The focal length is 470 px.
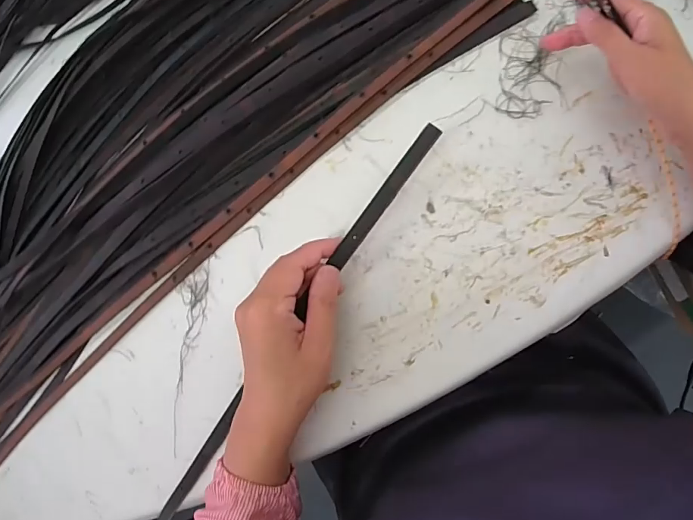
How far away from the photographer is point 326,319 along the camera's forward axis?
0.33 m

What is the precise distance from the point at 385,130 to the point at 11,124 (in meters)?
0.54

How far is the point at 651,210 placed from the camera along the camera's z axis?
29.7 cm

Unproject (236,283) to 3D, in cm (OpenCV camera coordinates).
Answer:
(-9.4, 2.1, 39.0)

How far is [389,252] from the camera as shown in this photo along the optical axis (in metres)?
0.35

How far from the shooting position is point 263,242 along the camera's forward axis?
0.39 metres

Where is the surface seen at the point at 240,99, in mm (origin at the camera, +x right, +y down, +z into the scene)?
(-95, -137, 384)

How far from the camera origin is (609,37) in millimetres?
251

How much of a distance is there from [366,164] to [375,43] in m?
0.10

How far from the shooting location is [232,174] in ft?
1.27

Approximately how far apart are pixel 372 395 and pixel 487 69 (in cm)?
27.7

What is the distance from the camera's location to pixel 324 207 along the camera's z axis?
1.217 ft

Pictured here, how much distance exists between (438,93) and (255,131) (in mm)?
157

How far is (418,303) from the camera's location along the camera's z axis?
34.5 cm

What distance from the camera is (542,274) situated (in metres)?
0.32

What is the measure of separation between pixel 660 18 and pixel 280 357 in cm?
34.6

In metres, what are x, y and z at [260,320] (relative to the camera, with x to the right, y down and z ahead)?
(-0.057, 0.040, 0.300)
